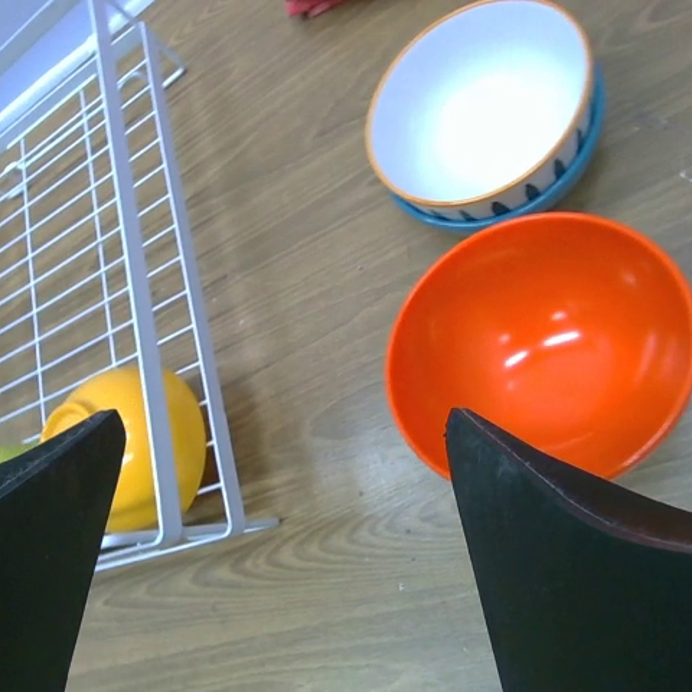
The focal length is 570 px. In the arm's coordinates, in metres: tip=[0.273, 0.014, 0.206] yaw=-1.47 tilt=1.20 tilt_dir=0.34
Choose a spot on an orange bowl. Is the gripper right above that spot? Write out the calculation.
Orange bowl: at (555, 325)
Where the gripper would land: (411, 447)
Error right in the image ≈ 0.053 m
Error up in the image ≈ 0.055 m
Image right, in the arm's axes = (cos(yaw), sin(yaw)) = (cos(-1.47), sin(-1.47)) = (0.101, -0.995)
Image up, in the arm's axes = (-sin(yaw), cos(yaw)) = (0.995, 0.101)
Move = error right × image right + error up × image up = 0.053 × (0.101, -0.995) + 0.055 × (0.995, 0.101) = (0.060, -0.047) m
Goal = tip + move = (0.273, 0.014) + (0.060, -0.047) = (0.333, -0.033) m
Length of the move = √(0.060² + (-0.047)²) = 0.076 m
Lined up (within 0.02 m)? 0.076 ≥ 0.02, so no
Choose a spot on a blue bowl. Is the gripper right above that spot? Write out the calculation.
Blue bowl: at (555, 193)
Where the gripper would land: (411, 447)
Error right in the image ≈ 0.060 m
Error up in the image ≈ 0.123 m
Image right, in the arm's axes = (cos(yaw), sin(yaw)) = (cos(-1.47), sin(-1.47)) = (0.101, -0.995)
Image up, in the arm's axes = (-sin(yaw), cos(yaw)) = (0.995, 0.101)
Move = error right × image right + error up × image up = 0.060 × (0.101, -0.995) + 0.123 × (0.995, 0.101) = (0.128, -0.047) m
Goal = tip + move = (0.273, 0.014) + (0.128, -0.047) = (0.401, -0.033) m
Length of the move = √(0.128² + (-0.047)²) = 0.136 m
Lined up (within 0.02 m)? 0.136 ≥ 0.02, so no
